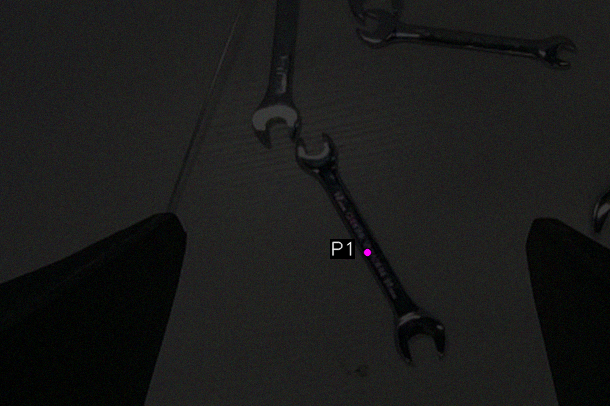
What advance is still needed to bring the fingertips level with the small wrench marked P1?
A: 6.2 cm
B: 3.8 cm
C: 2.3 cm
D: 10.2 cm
D: 10.2 cm
